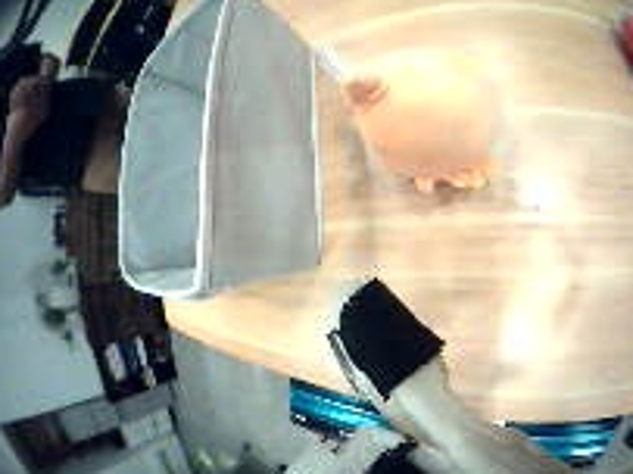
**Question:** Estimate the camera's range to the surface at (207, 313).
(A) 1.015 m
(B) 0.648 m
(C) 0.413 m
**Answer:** (C)

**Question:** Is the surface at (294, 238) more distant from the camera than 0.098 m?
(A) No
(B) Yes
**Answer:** (B)

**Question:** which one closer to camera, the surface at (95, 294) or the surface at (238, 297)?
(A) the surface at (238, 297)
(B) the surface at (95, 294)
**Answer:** (A)

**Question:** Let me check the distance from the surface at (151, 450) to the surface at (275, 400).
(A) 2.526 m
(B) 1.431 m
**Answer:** (A)

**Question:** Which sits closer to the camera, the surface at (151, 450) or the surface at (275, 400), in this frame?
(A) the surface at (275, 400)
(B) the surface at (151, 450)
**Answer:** (A)

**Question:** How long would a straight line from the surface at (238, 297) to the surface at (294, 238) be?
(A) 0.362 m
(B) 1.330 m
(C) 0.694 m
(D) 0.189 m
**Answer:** (D)

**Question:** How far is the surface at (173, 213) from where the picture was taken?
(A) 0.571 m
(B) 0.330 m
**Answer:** (B)

